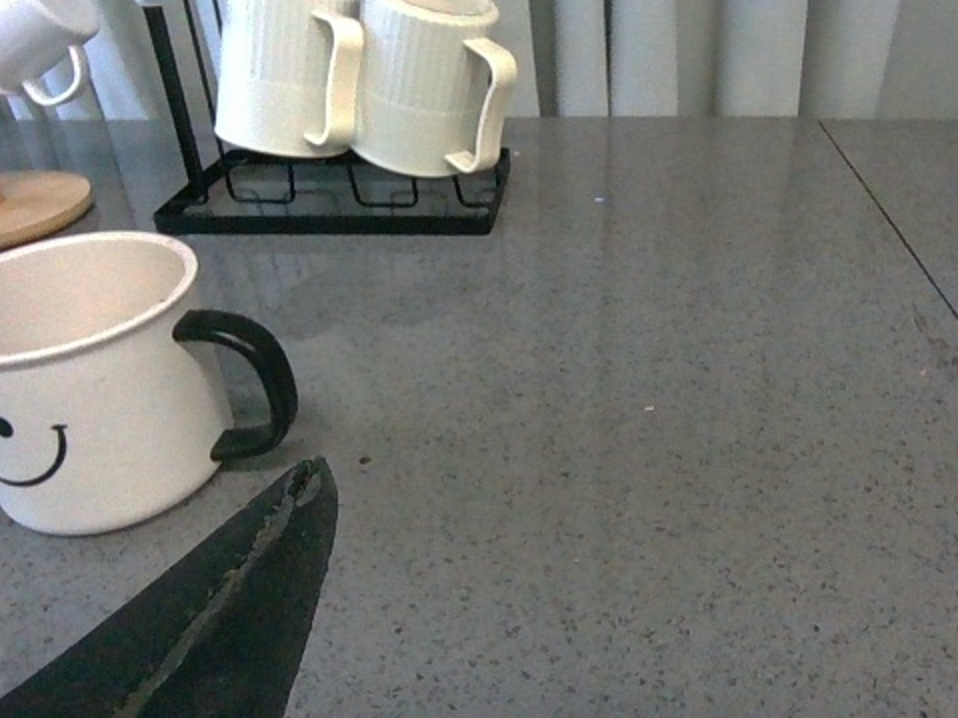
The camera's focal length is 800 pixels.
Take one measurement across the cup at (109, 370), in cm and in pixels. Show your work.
Actual size ≈ 11.9 cm
Edge pixels: (40, 243), (180, 501)
Apparent size = √((180 - 40)² + (501 - 243)²) = 294 px
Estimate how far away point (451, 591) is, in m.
0.276
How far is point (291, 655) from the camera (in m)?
0.087
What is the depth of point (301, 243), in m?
0.515
